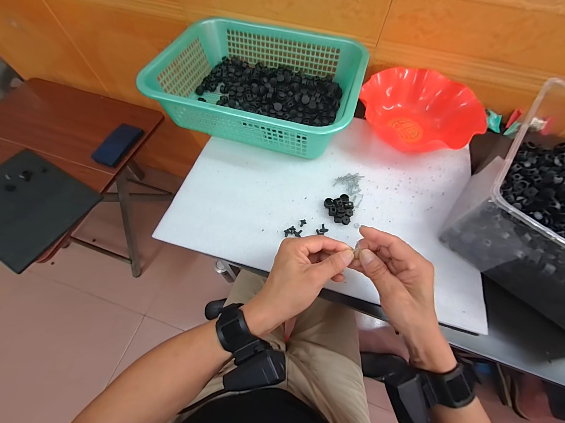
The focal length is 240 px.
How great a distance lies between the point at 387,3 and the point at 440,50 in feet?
0.48

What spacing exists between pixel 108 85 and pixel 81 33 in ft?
0.56

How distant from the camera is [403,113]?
21.01 inches

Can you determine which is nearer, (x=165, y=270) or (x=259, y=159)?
(x=259, y=159)

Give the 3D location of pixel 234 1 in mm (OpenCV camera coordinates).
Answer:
(-106, -465, 529)

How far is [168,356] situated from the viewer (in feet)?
0.90

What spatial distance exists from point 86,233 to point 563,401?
1.96 metres

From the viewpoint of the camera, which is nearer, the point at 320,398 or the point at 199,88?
the point at 320,398

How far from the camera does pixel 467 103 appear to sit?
0.48 meters

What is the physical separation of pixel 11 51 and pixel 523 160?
160.6 centimetres

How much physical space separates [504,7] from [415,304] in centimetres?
52.1

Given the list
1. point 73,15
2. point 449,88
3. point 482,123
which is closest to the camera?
point 482,123

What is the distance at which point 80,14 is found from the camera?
682 millimetres

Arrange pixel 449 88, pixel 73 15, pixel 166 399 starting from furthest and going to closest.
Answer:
pixel 73 15 > pixel 449 88 > pixel 166 399

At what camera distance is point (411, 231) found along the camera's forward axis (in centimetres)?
40.4

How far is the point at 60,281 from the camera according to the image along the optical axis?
1305 millimetres

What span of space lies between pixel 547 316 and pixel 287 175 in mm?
440

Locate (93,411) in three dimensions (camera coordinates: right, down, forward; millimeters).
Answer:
(-205, 218, 260)

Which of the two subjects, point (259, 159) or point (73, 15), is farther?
point (73, 15)

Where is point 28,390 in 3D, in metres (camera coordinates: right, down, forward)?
(-1.398, 0.987, 1.317)

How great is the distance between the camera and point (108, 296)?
1419 mm

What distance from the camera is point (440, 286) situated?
0.36m

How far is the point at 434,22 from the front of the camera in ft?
1.48
